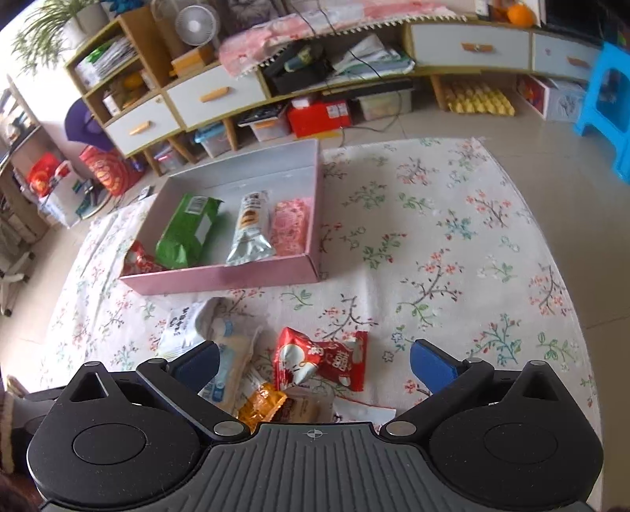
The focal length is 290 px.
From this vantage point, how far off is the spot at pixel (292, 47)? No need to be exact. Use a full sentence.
The picture puts the spot at pixel (292, 47) at a depth of 73 cm.
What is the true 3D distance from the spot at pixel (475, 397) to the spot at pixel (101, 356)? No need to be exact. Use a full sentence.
A straight line from the spot at pixel (475, 397) to the spot at pixel (101, 356) would be 40 cm long.
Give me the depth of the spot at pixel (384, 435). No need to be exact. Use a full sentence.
The range from the camera to the spot at pixel (384, 435) is 6 cm.
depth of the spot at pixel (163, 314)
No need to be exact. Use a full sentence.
The spot at pixel (163, 314) has a depth from the camera of 30 cm.
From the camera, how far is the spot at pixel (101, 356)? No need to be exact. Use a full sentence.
The range from the camera to the spot at pixel (101, 356) is 29 cm.
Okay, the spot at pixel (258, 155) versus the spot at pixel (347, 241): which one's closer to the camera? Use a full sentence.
Of the spot at pixel (258, 155) and the spot at pixel (347, 241), nearest the camera position is the spot at pixel (347, 241).
